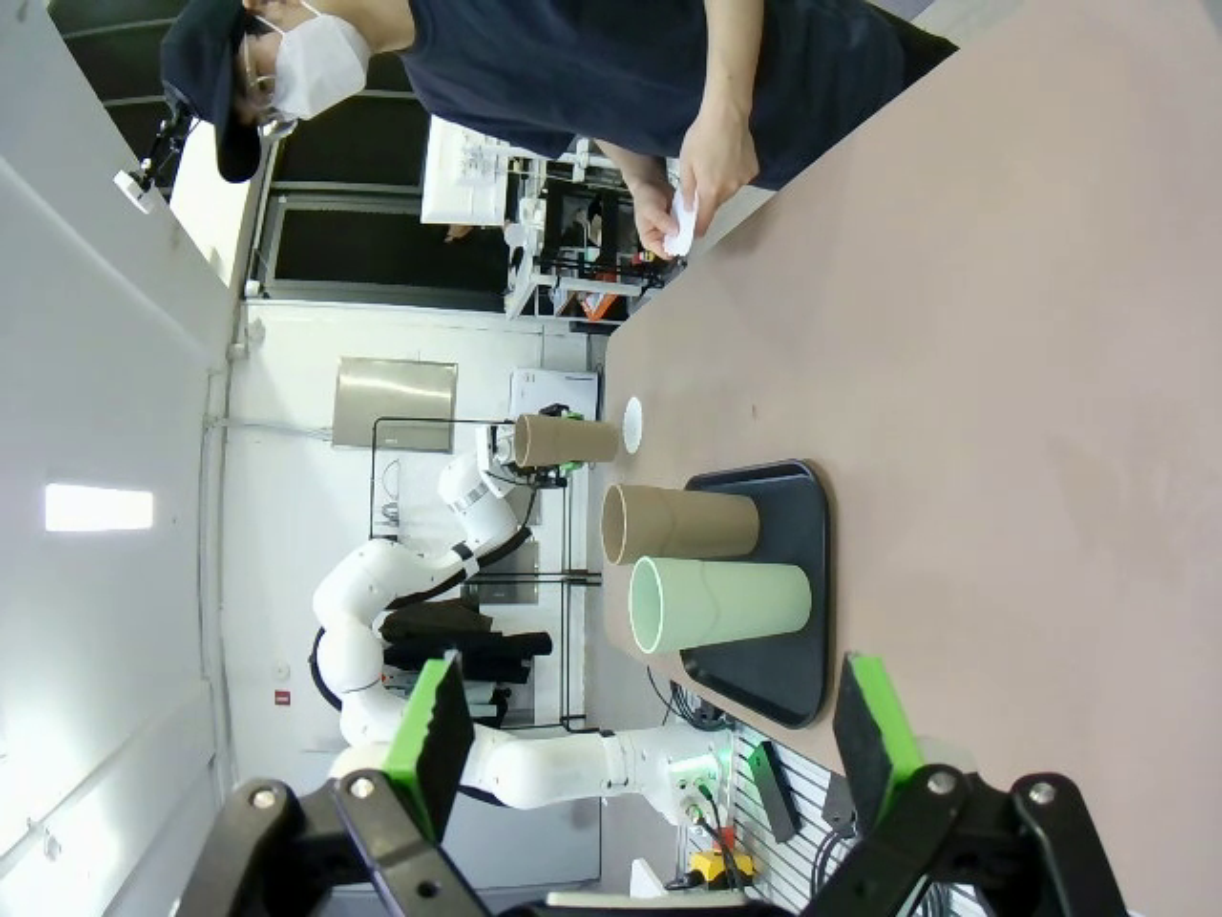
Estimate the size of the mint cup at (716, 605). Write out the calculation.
True size: about 17.2 cm
Edge pixels: (631, 605), (810, 605)
Size in pixels = 810 - 631 = 179 px
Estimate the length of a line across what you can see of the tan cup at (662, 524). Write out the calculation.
True size: about 17.2 cm
Edge pixels: (602, 524), (758, 524)
Size in pixels = 758 - 602 = 156 px
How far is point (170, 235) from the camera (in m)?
3.038
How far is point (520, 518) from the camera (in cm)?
135.4
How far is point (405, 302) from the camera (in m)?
4.538
